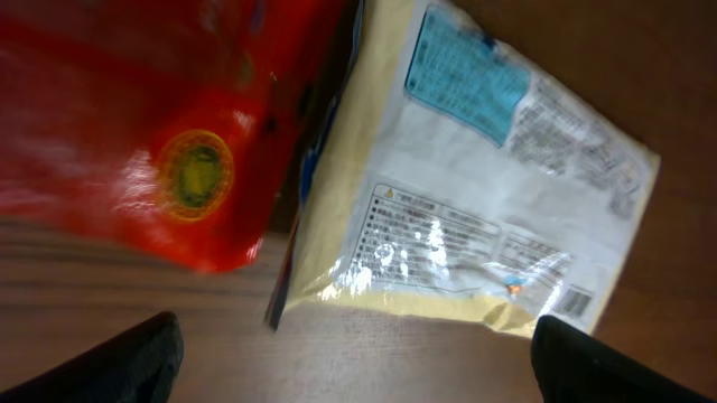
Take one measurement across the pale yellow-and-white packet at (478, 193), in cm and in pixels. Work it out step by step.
Physical size ≈ 12.0 cm
Edge pixels: (441, 317), (521, 56)
Apparent size = √((521 − 441)² + (317 − 56)²) = 273 px
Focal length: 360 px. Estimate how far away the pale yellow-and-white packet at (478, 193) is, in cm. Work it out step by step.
Depth = focal length × physical size ÷ apparent size = 360 × 12.0 ÷ 273 = 15.8 cm
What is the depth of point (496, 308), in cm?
18.4
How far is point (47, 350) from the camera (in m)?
0.133
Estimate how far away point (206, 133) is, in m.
0.112
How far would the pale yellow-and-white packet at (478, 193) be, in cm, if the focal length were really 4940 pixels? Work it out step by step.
Depth = focal length × physical size ÷ apparent size = 4940 × 12.0 ÷ 273 = 217.1 cm
